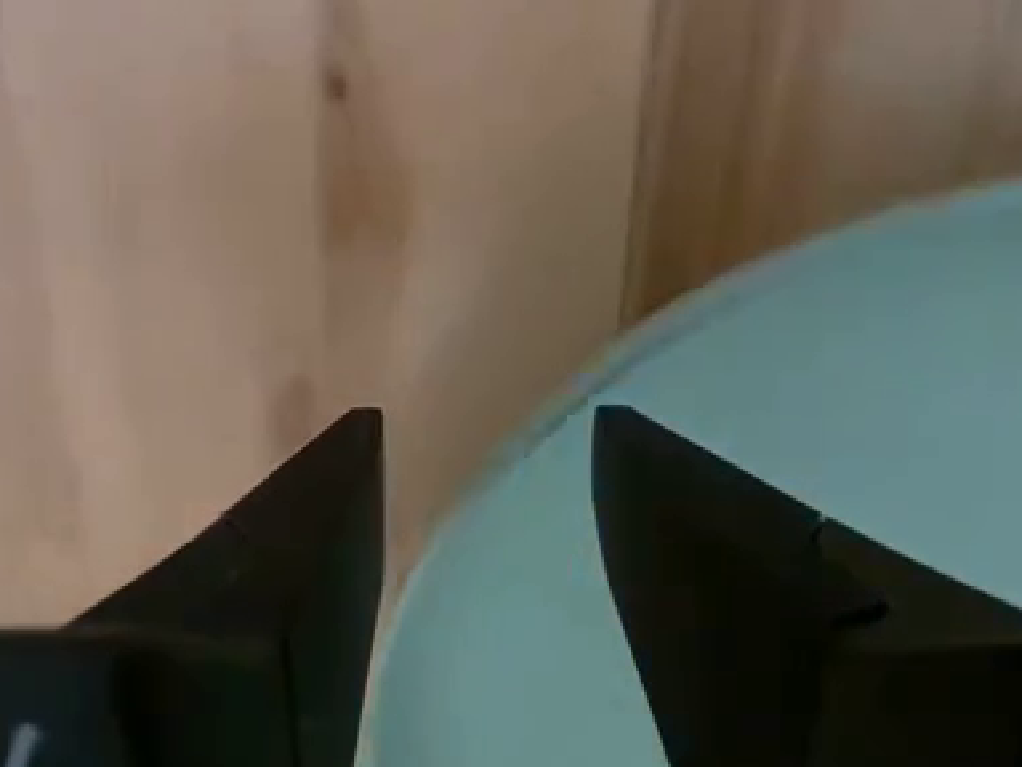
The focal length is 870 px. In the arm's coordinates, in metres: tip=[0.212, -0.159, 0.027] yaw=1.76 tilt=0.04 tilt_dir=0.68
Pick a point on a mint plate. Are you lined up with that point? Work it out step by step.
Mint plate: pixel (876, 459)
Where the gripper would land: (461, 342)
Error right in the picture ~ 0.071 m
Error up in the picture ~ -0.020 m
Picture right, in the arm's axes = (cos(yaw), sin(yaw)) = (cos(1.76), sin(1.76)) = (-0.188, 0.982)
Picture up, in the arm's axes = (-sin(yaw), cos(yaw)) = (-0.982, -0.188)
Move = error right * picture right + error up * picture up = 0.071 * (-0.188, 0.982) + (-0.020) * (-0.982, -0.188) = (0.006, 0.073) m
New position = tip + move = (0.212, -0.159) + (0.006, 0.073) = (0.218, -0.086) m
Distance to move = sqrt(0.006**2 + 0.073**2) = 0.073 m
Lined up (within 0.02 m)? 0.073 >= 0.02, so no
